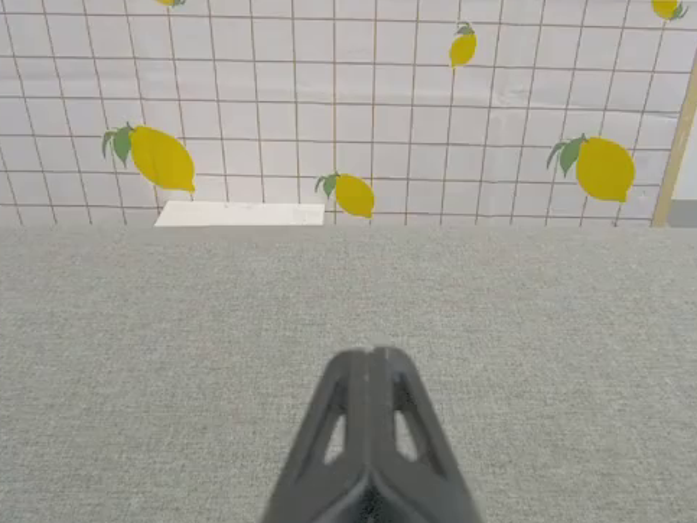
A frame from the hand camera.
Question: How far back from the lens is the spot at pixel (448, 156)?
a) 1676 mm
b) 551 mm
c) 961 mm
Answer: c)

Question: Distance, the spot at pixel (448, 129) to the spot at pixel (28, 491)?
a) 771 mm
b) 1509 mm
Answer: a)

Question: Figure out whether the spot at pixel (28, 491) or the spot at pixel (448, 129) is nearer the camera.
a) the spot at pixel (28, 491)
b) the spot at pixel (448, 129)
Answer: a)

